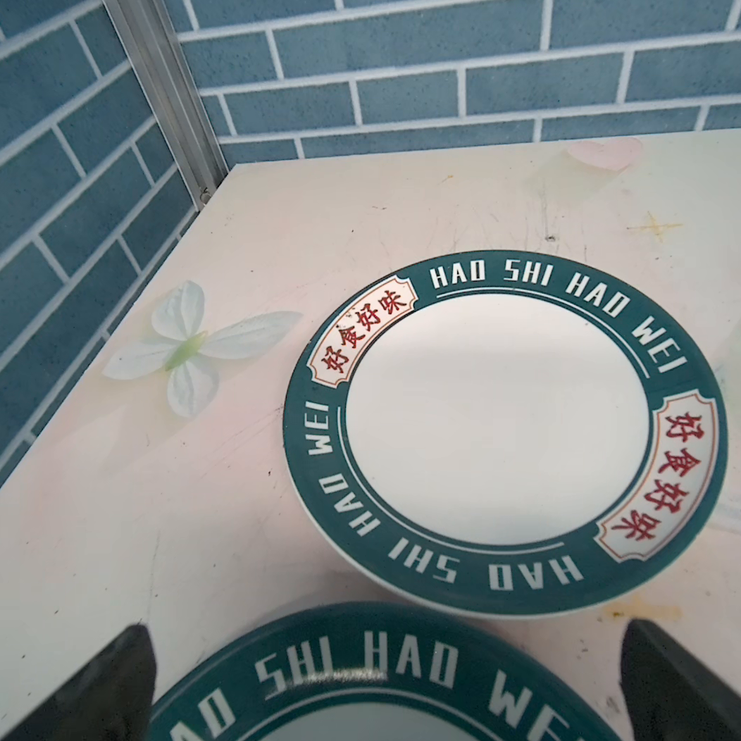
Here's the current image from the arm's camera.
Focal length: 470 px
From the jaws, how far left or right is the lettered plate at x=508, y=422? (Unit: mm) 59 millimetres to the right
